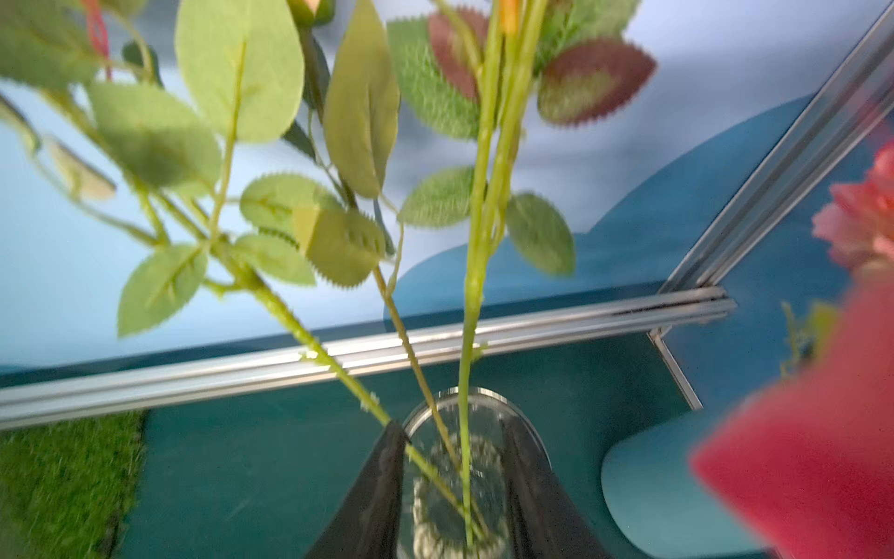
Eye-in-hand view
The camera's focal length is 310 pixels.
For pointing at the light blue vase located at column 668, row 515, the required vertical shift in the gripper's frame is down.
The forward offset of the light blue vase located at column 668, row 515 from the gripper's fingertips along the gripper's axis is 9.5 centimeters.
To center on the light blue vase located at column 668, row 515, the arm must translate right.
